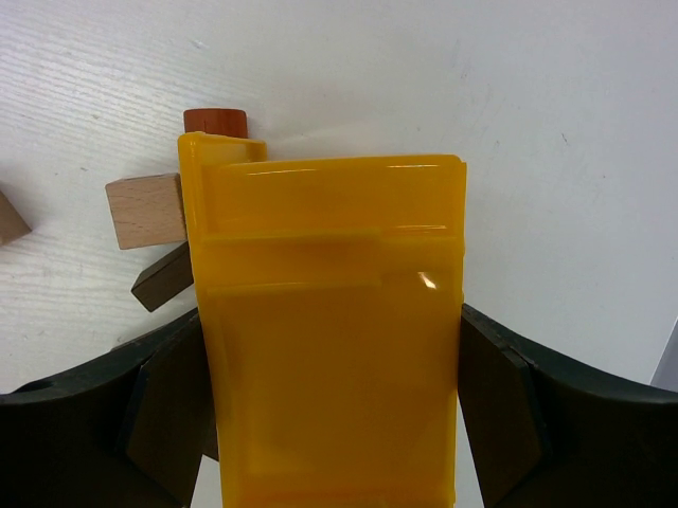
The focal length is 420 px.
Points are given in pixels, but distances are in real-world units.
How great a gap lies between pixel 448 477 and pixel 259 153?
0.166 meters

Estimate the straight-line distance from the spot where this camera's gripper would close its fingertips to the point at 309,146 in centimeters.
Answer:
11.3

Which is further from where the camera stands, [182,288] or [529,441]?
[182,288]

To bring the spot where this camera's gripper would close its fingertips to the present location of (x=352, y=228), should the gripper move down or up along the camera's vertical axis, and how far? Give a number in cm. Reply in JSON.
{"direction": "up", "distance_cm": 2.8}

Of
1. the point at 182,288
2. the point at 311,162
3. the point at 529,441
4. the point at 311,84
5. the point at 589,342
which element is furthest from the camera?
the point at 589,342

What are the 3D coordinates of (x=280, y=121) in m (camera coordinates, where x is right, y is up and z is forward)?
(-0.029, 0.070, 0.221)

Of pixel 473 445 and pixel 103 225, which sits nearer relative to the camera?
pixel 473 445

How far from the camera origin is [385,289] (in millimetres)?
121

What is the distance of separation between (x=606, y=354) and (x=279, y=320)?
0.323 m

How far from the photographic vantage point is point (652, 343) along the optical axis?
34.6cm

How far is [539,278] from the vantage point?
29.6 cm

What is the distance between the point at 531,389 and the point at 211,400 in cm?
9.0

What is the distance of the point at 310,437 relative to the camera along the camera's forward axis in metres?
0.129

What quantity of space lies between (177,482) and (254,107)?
175 millimetres

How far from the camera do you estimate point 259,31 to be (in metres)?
0.208

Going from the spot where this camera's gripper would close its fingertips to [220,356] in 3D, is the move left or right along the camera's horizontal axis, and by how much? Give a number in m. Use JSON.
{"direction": "left", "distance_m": 0.034}

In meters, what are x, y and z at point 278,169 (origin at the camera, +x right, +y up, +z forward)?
(-0.016, 0.022, 0.114)

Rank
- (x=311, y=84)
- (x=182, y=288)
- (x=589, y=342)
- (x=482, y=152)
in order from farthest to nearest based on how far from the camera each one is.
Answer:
(x=589, y=342)
(x=482, y=152)
(x=311, y=84)
(x=182, y=288)

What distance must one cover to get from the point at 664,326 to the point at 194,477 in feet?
1.282

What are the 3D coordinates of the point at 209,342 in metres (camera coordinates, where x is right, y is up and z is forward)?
(-0.036, -0.026, 0.120)

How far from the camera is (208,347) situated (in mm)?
121

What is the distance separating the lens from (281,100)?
0.219 metres

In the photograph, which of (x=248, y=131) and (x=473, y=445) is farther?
(x=248, y=131)

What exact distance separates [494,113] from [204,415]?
0.766 ft

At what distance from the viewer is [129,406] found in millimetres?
79

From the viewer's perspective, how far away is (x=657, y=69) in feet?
0.930

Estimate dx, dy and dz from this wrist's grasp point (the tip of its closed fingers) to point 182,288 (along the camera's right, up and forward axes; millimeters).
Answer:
(-73, 4, 50)
